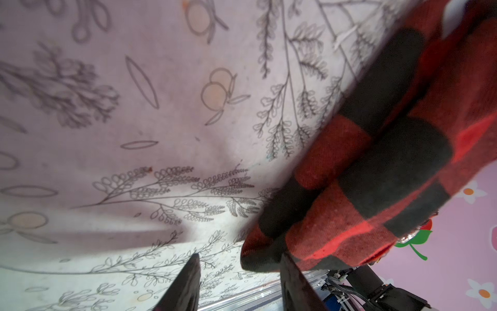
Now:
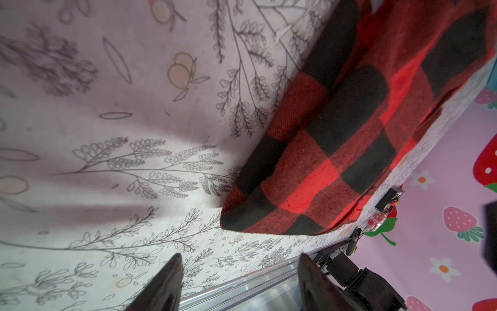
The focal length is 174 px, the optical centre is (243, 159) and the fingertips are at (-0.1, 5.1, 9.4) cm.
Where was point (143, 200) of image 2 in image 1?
[167, 226]
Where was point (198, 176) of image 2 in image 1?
[226, 200]
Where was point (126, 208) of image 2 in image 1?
[148, 234]
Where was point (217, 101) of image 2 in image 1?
[255, 122]
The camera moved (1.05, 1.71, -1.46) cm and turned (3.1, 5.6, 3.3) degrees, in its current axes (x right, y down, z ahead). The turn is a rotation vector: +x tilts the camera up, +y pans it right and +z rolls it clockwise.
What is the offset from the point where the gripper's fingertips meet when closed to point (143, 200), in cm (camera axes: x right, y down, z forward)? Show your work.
In image 1: (167, 226)
Lens distortion: small
Corrected for the turn = (167, 226) rotated by (-3.1, -5.6, -3.3) degrees = (148, 246)
Disparity in y = 246 - 200 = 46 px
Pixels from centre = 246 - 159 = 87 px
Depth = (focal length * move down - pixels from centre * move ahead) / disparity = (174 * 1.71 - 87 * (-1.46)) / 46 = (297.54 - (-127.02)) / 46 = 424.56 / 46 = 9.2 cm
Right of the camera = (x - centre x) * depth / focal length = (143 - 243) * 9.2 / 174 = -5.3 cm
Down from the camera = (y - centre y) * depth / focal length = (200 - 159) * 9.2 / 174 = 2.2 cm
Offset = (right, down, depth) - fingertips = (-5.3, 2.2, 9.2) - (-0.1, 5.1, 9.4) = (-5.2, -2.9, -0.2) cm
Is that point where the fingertips would close? no
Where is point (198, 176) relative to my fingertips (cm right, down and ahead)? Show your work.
In image 1: (226, 200)
Lens distortion: small
Corrected for the turn = (226, 200) rotated by (-3.1, -5.6, -3.3) degrees = (211, 212)
Disparity in y = 212 - 176 = 36 px
Pixels from centre = 212 - 159 = 53 px
Depth = (focal length * move down - pixels from centre * move ahead) / disparity = (174 * 1.71 - 53 * (-1.46)) / 36 = (297.54 - (-77.38)) / 36 = 374.92 / 36 = 10.4 cm
Right of the camera = (x - centre x) * depth / focal length = (198 - 243) * 10.4 / 174 = -2.7 cm
Down from the camera = (y - centre y) * depth / focal length = (176 - 159) * 10.4 / 174 = 1.0 cm
Offset = (right, down, depth) - fingertips = (-2.7, 1.0, 10.4) - (-0.1, 5.1, 9.4) = (-2.6, -4.1, 1.0) cm
Is that point where the fingertips would close? no
